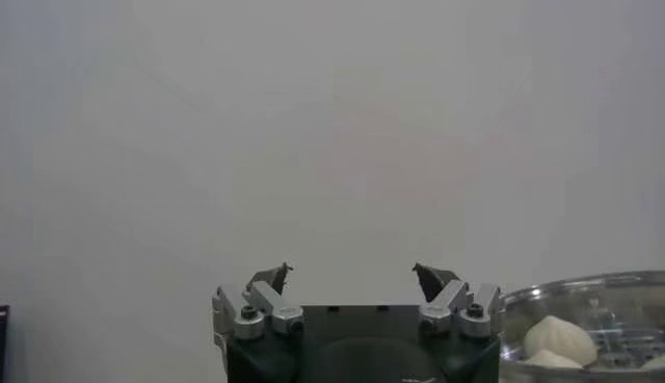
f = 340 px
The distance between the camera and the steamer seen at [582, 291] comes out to 48 centimeters.
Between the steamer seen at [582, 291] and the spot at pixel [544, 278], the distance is 24 centimeters.
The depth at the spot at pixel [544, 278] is 70 centimeters.
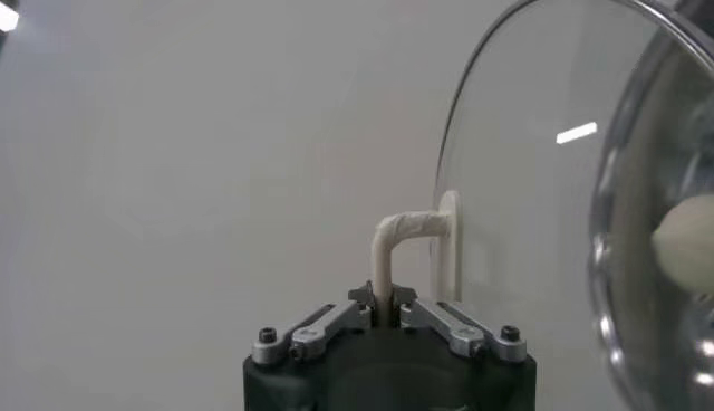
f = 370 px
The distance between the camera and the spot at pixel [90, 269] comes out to 58 centimeters.
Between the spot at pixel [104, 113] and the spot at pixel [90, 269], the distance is 27 centimeters.
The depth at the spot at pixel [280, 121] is 60 centimeters.
